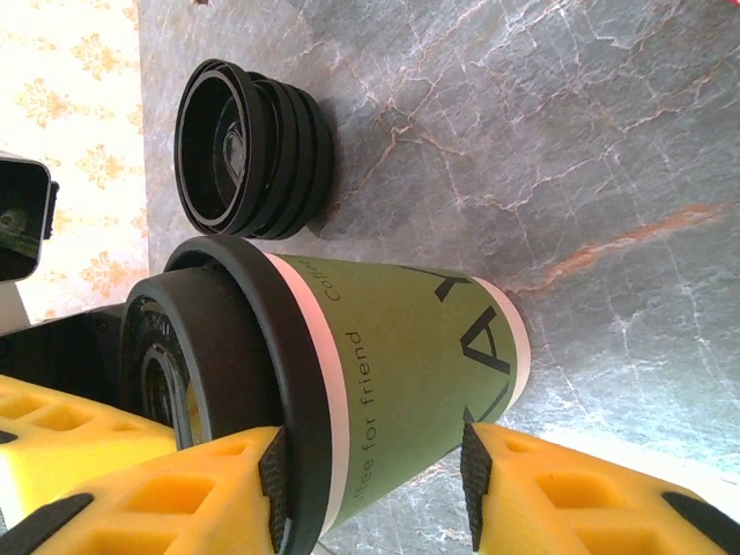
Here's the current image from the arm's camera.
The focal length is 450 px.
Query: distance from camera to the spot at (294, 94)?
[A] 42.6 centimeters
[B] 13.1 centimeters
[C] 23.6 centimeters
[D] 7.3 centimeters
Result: C
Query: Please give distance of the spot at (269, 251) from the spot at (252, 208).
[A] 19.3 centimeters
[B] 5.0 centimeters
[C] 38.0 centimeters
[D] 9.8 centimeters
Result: D
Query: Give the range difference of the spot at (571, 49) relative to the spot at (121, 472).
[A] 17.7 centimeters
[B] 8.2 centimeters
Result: B
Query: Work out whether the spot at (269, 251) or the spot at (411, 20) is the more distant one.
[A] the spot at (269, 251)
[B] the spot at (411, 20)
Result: A
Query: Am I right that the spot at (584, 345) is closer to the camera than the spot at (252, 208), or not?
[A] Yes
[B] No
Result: A
